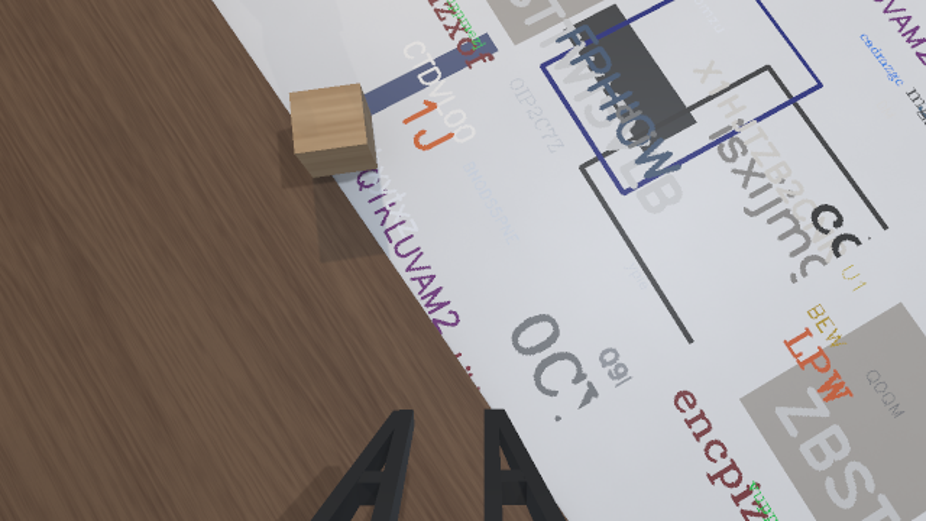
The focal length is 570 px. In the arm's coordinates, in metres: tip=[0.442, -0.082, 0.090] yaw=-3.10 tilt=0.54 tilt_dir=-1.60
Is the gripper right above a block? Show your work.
Block: pixel (333, 130)
Going straight down, the gripper lands at: (455, 402)
Error right in the picture ≈ -0.039 m
Error up in the picture ≈ 0.090 m
Picture right, in the arm's axes = (cos(yaw), sin(yaw)) = (cos(-3.10), sin(-3.10)) = (-0.999, -0.042)
Picture up, in the arm's axes = (-sin(yaw), cos(yaw)) = (0.042, -0.999)
Move = error right × picture right + error up × picture up = -0.039 × (-0.999, -0.042) + 0.090 × (0.042, -0.999) = (0.043, -0.088) m
Target = tip + move = (0.442, -0.082) + (0.043, -0.088) = (0.485, -0.170) m
Length of the move = √(0.043² + (-0.088)²) = 0.098 m
Lined up (within 0.02 m)? 0.098 ≥ 0.02, so no
